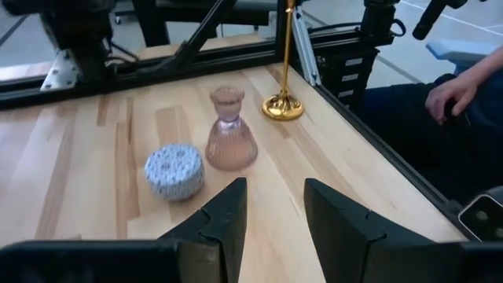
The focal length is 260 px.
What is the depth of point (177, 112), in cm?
41.0
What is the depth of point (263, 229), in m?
0.26
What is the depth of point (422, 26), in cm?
53.7
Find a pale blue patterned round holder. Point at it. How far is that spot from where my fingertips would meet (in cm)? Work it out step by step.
Where the fingertips would meet: pixel (277, 188), depth ≈ 11.0 cm
Pale blue patterned round holder: pixel (174, 165), depth ≈ 27.2 cm
Ahead = object depth - fingertip depth = 27.2 - 11.0 = 16.2 cm
Right of the fingertips ≈ -9.5 cm
Down from the fingertips ≈ 0.4 cm
Total distance = √(ahead² + right² + down²) = √(16.2² + (-9.5)² + 0.4²) = 18.8 cm
